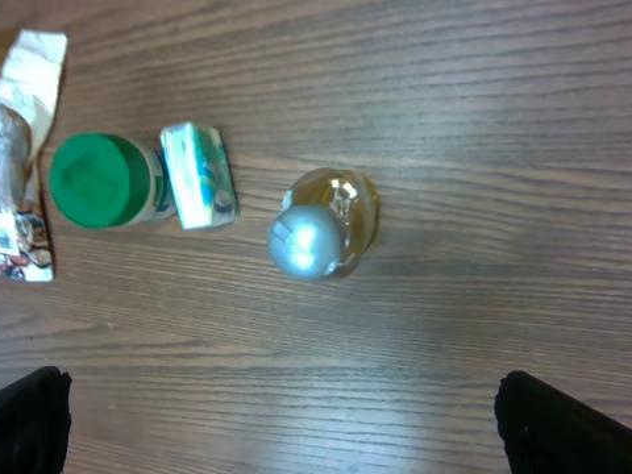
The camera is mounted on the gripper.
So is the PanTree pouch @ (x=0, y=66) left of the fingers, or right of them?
Left
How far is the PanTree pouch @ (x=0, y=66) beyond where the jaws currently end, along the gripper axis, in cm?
Around 31.7 cm
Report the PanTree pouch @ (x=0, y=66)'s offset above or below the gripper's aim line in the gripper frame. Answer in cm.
Up 5.2 cm
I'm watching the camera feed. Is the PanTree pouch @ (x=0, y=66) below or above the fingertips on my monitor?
Above
